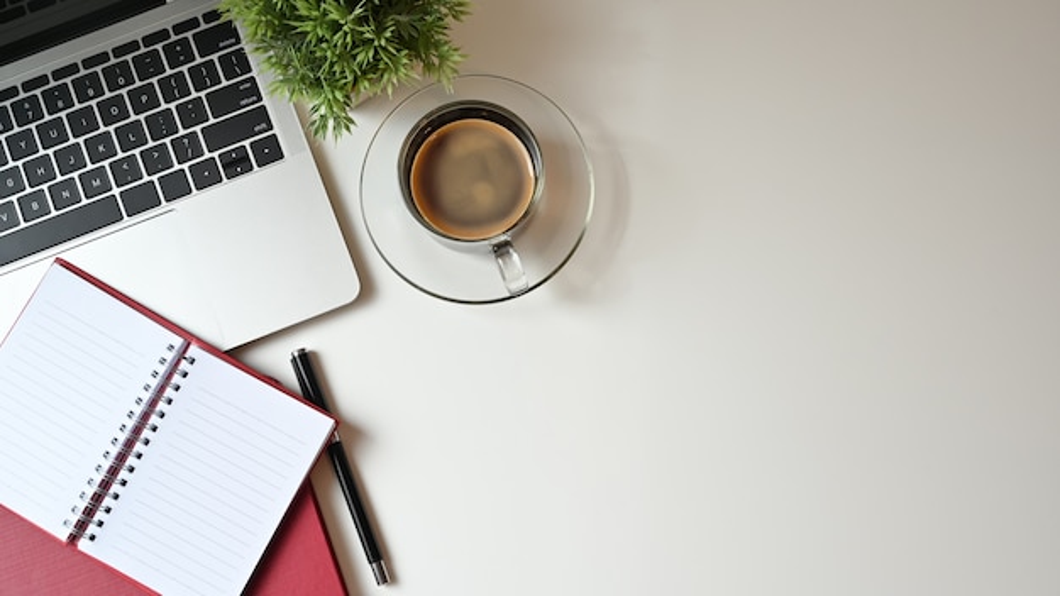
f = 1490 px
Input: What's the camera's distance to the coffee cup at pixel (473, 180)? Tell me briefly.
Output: Looks like 86.2 cm.
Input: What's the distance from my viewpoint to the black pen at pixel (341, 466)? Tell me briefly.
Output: About 86.9 cm from the camera.
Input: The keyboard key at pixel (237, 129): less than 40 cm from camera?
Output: No.
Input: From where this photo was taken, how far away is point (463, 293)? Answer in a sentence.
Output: That's 86.5 cm.
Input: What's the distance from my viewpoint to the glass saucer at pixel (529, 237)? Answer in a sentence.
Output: The camera is 87.3 cm from the glass saucer at pixel (529, 237).
